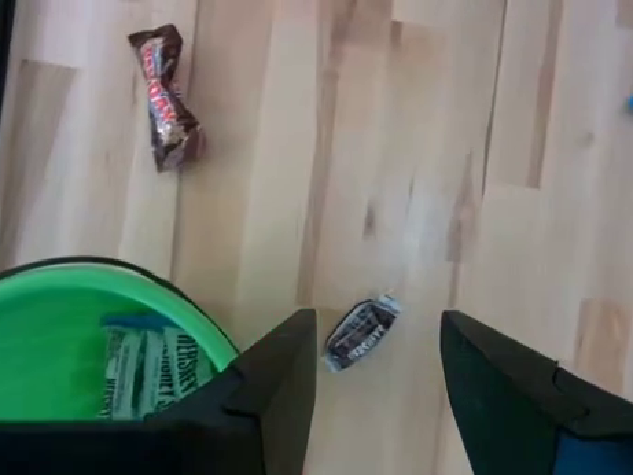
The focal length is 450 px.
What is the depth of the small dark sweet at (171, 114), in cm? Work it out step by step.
Actual size ~ 9.2 cm
Opposite edges: (153, 30), (182, 162)
Size in the image = sqrt((182 - 153)**2 + (162 - 30)**2) = 135 px
Depth = focal length * actual size / size in the image = 450 * 9.2 / 135 = 30.7 cm
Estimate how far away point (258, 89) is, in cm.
32.8
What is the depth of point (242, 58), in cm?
32.7
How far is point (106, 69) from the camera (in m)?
0.32
